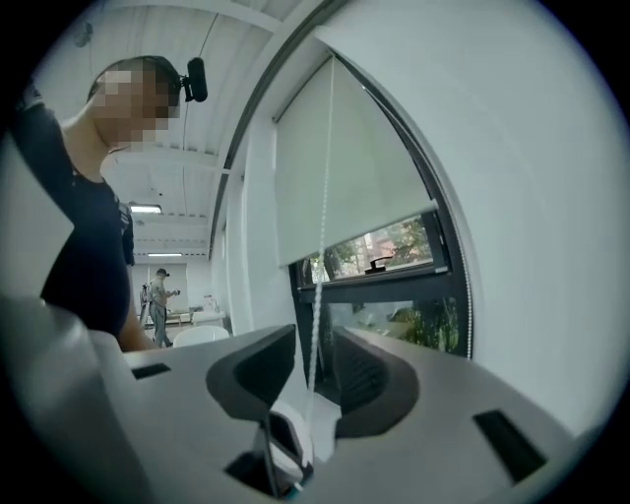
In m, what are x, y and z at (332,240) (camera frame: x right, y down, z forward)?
(0.055, -0.047, 0.531)

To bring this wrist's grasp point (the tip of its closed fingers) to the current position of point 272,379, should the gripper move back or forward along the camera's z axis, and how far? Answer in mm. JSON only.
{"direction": "back", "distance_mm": 27}

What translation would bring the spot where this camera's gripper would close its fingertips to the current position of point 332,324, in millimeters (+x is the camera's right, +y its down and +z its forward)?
(107, 415, 820)

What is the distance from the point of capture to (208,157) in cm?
149.9

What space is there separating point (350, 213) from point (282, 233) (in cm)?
44.7

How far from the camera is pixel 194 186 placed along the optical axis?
194.1 centimetres

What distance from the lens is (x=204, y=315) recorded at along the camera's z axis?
199.6cm

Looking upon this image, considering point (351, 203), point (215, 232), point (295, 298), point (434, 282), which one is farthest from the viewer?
point (215, 232)

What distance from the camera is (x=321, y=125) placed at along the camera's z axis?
2.046 feet

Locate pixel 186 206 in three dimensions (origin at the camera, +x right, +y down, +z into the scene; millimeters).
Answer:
(-2622, -957, 2342)

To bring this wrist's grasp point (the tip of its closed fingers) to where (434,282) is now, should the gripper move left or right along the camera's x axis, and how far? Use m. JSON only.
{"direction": "right", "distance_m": 0.337}

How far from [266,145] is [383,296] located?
123.1 cm

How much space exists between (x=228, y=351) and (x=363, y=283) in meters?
0.52

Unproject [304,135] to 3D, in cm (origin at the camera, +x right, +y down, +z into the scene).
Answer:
(-7.2, -68.5, 72.3)

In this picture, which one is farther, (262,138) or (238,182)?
(238,182)

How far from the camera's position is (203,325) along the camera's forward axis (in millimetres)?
1856

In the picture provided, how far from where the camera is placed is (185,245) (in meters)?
3.75

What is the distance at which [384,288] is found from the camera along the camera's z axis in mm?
469

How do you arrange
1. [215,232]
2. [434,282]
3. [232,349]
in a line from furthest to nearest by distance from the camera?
1. [215,232]
2. [434,282]
3. [232,349]

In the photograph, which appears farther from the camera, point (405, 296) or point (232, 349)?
point (405, 296)

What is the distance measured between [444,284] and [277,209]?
876 millimetres

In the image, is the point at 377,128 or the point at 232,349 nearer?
the point at 232,349

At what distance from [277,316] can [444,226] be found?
0.78 m

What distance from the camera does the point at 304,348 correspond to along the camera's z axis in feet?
2.52

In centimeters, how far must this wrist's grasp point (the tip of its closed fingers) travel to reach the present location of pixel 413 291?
42.0

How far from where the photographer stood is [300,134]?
2.466ft

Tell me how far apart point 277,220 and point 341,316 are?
74.0cm
